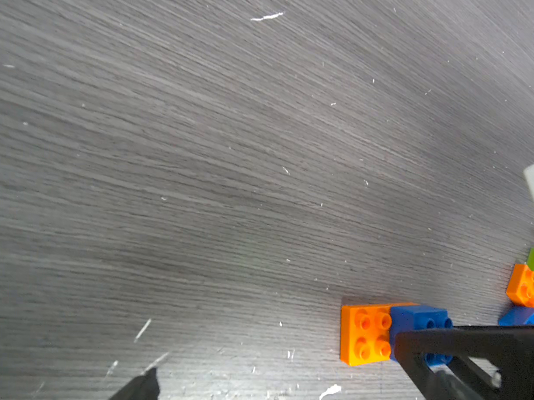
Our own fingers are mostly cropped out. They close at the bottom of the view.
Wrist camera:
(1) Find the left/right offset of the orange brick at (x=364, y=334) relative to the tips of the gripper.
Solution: 4.9cm to the right
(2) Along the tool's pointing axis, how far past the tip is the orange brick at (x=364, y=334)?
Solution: ~7.0cm
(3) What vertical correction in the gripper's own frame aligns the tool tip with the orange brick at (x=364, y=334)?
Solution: 4.6cm down
